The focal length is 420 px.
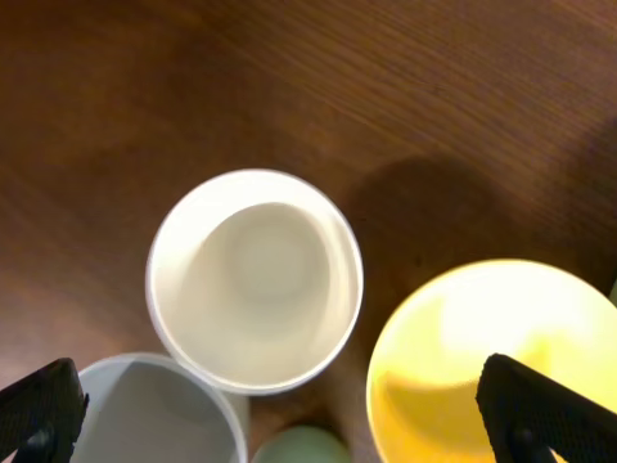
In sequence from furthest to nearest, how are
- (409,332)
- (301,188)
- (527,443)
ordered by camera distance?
1. (409,332)
2. (301,188)
3. (527,443)

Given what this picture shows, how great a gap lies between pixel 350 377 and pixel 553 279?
0.365 feet

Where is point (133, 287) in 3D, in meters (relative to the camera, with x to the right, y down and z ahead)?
(-0.099, 0.032, 0.231)

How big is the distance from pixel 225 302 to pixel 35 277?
0.113m

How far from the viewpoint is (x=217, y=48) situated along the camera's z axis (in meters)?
0.233

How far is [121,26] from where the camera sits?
233 mm

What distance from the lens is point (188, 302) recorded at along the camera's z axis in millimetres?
174

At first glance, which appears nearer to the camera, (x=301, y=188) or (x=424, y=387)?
(x=301, y=188)

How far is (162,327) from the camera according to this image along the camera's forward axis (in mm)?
149

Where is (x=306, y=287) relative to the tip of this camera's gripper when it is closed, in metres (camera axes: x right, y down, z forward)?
(0.005, -0.003, 0.134)

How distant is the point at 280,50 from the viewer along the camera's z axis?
23.3 cm

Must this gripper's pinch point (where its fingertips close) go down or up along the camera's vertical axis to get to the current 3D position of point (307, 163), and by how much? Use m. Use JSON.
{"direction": "up", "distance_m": 0.071}

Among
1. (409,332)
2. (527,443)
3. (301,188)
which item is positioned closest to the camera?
(527,443)

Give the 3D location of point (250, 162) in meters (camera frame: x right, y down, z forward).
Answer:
(-0.033, -0.038, 0.231)

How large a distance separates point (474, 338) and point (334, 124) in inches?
5.44

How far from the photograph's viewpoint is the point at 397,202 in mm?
231

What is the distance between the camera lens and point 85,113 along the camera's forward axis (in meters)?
0.232

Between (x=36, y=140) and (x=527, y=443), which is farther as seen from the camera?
(x=36, y=140)

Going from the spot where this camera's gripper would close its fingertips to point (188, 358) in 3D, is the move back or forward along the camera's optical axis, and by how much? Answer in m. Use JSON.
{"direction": "forward", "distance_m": 0.053}

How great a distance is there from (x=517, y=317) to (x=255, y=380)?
5.85 inches

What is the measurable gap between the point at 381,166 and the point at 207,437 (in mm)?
175

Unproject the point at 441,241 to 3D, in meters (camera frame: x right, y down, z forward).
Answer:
(0.072, 0.005, 0.230)

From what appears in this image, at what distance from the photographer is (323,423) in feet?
0.754

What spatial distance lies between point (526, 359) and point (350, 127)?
0.155 meters

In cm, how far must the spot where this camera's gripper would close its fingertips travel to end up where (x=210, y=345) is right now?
7.8

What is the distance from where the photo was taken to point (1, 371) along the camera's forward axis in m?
0.230

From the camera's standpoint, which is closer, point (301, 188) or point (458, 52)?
point (301, 188)
